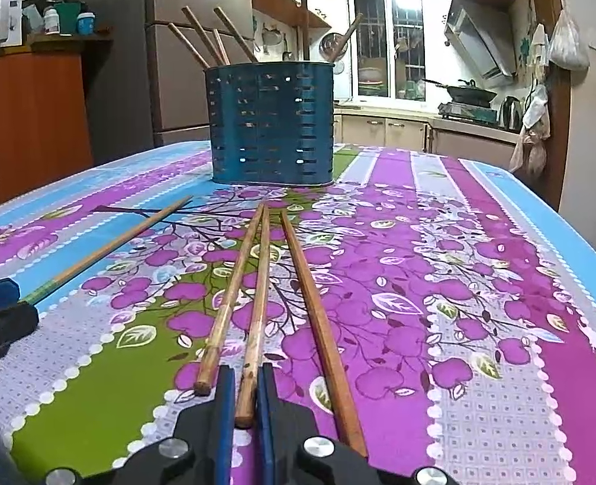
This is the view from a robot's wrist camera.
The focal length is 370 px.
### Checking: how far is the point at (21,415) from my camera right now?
about 3.8 in

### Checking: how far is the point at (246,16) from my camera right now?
about 49.9 in

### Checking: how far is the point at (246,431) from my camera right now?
about 4.2 in

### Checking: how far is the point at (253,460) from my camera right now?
about 3.8 in

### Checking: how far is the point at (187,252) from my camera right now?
about 9.4 in

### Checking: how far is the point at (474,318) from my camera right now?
about 6.8 in

